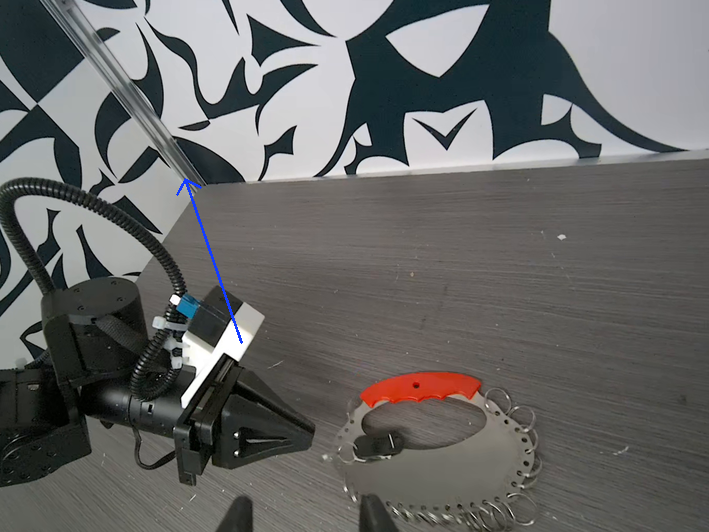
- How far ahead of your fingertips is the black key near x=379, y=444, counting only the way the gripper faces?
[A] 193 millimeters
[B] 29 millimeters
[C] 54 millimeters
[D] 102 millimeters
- A
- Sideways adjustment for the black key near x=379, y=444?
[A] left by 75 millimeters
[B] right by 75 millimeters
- B
